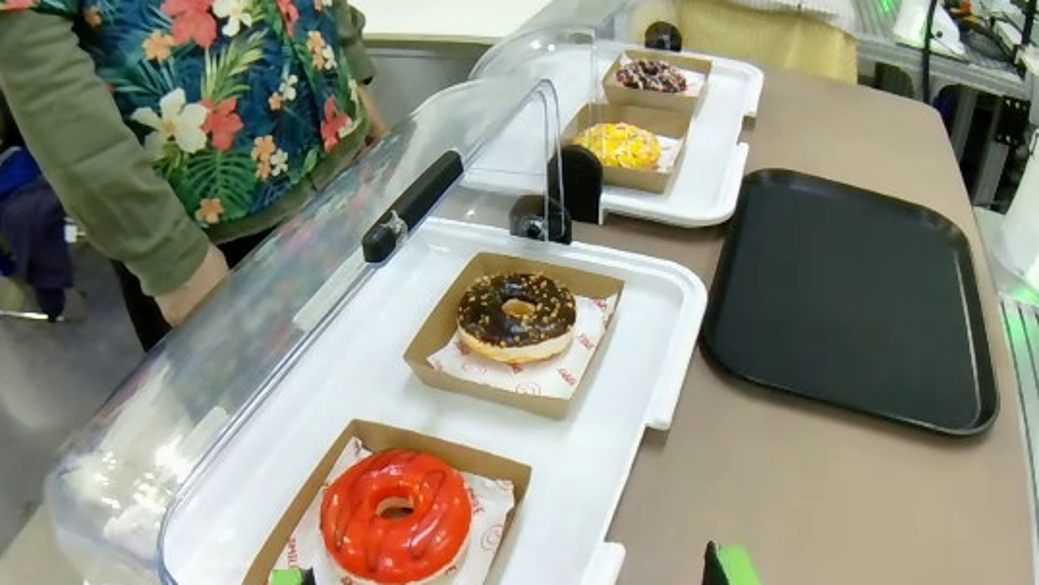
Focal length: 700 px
(1) Suppose the image were accidentally flipped top-to-bottom. On which side of centre would the black tray near column 846, row 304 then be, right or left?
Solution: Right.
(2) If you pan a magnifier upward starting at the photo's bottom edge, which of the chocolate donut near column 516, row 315 or the red-glazed donut near column 394, row 512 does it pass over first?
Solution: The red-glazed donut.
(3) A caption banner slides in from one edge of the photo. From which edge, top or bottom, must it come to cover the chocolate donut near column 516, row 315 before the red-glazed donut near column 394, row 512?
Solution: Top.
